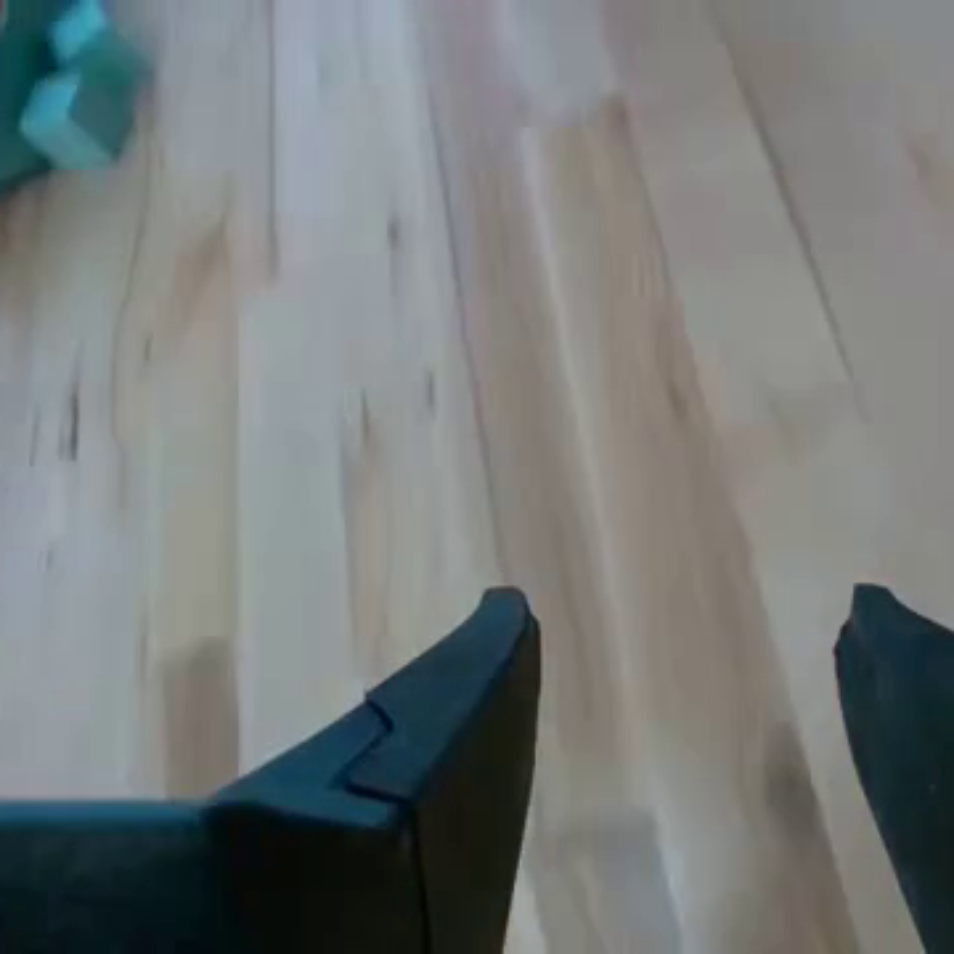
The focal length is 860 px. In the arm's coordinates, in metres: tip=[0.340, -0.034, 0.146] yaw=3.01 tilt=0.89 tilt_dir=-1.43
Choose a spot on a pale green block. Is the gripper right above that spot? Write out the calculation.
Pale green block: at (78, 117)
Where the gripper would land: (814, 795)
Offset right in the picture ≈ -0.298 m
Offset up in the picture ≈ 0.309 m
Picture right, in the arm's axes = (cos(yaw), sin(yaw)) = (cos(3.01), sin(3.01)) = (-0.991, 0.131)
Picture up, in the arm's axes = (-sin(yaw), cos(yaw)) = (-0.131, -0.991)
Move = offset right * picture right + offset up * picture up = -0.298 * (-0.991, 0.131) + 0.309 * (-0.131, -0.991) = (0.255, -0.345) m
Target = tip + move = (0.340, -0.034) + (0.255, -0.345) = (0.595, -0.379) m
Length of the move = sqrt(0.255^2 + (-0.345)^2) = 0.429 m
Lined up (within 0.02 m)? 0.429 >= 0.02, so no
